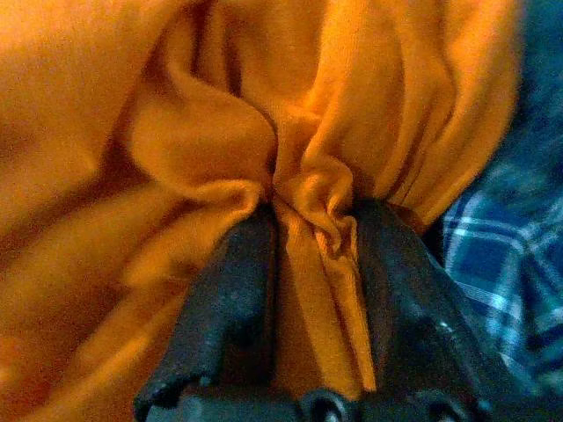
1. How far is pixel [250, 106] from where the picture was taken?
Options: 5 cm | 8 cm | 15 cm | 26 cm
8 cm
2. From where this photo was taken, how far away is pixel [314, 136]?
Options: 18 cm | 8 cm | 4 cm | 2 cm
8 cm
3. Work out how far pixel [244, 156] is from the camera's viewpoint.
Options: 15 cm | 5 cm | 3 cm | 9 cm
9 cm
4. Straight-line distance, pixel [296, 144] to pixel [336, 349]?
Options: 5 cm | 2 cm | 3 cm | 8 cm
5 cm
5. How much distance separates the camera from pixel [159, 185]?
Options: 4 cm | 29 cm | 15 cm | 8 cm
8 cm
